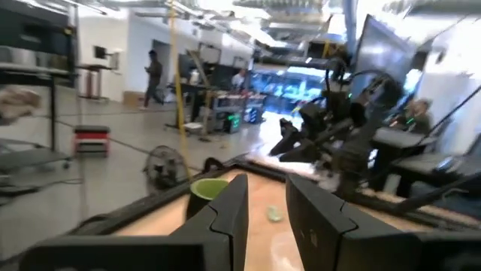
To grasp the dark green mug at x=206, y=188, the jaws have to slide left.
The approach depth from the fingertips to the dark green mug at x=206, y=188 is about 28.7 cm.
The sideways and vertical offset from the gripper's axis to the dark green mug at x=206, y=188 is 7.7 cm to the left and 18.1 cm down.
